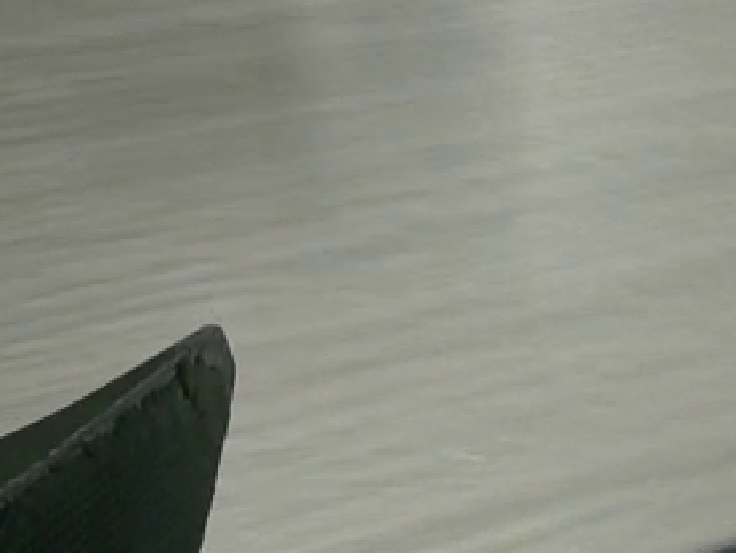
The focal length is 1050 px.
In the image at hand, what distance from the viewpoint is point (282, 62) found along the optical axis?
244mm

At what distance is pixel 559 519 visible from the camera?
1.004 feet

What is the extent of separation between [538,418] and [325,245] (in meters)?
0.081

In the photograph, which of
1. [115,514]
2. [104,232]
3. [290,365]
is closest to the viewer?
[115,514]

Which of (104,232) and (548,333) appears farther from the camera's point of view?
(548,333)

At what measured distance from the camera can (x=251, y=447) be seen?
0.906 feet

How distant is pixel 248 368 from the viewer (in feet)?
0.880

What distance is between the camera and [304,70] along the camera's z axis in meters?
0.246

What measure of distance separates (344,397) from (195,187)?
6.7cm

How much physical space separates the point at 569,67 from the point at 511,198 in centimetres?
3.6

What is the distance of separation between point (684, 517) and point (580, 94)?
140mm

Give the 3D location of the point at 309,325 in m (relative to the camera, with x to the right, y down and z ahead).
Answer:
(-0.014, 0.012, 0.268)

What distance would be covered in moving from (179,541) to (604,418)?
0.187m

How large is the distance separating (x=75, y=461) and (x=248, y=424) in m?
0.169

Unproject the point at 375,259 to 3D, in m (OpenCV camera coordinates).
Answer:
(0.003, -0.004, 0.265)

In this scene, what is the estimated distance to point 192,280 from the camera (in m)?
0.258

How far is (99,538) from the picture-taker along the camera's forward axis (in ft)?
0.363

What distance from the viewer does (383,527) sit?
0.293 meters

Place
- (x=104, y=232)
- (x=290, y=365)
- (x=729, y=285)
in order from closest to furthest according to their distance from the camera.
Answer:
1. (x=104, y=232)
2. (x=290, y=365)
3. (x=729, y=285)

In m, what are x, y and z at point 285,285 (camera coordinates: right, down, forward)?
(-0.019, 0.002, 0.263)

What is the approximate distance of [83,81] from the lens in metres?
0.237

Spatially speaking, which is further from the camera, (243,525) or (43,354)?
(243,525)

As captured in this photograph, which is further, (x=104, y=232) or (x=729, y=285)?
(x=729, y=285)
